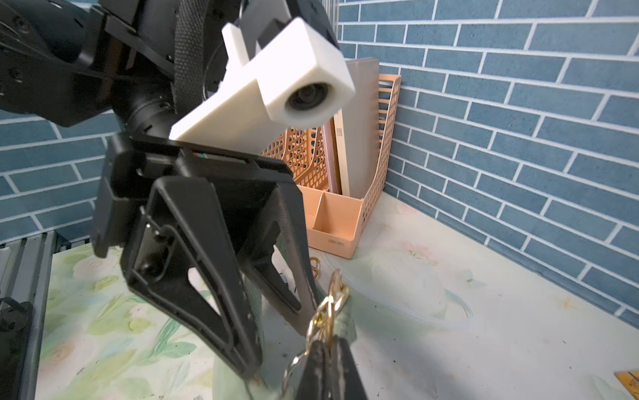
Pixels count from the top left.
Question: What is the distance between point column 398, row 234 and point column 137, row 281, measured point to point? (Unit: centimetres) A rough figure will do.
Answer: Roughly 51 cm.

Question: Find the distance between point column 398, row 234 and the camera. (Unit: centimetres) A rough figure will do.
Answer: Roughly 56 cm.

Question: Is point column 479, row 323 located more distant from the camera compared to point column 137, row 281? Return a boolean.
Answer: True

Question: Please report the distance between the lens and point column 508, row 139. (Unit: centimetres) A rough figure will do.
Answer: Roughly 47 cm.

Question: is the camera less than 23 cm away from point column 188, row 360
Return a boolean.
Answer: False

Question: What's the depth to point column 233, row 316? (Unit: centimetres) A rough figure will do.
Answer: Roughly 11 cm.

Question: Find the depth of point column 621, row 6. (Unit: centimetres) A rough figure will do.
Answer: Roughly 34 cm.

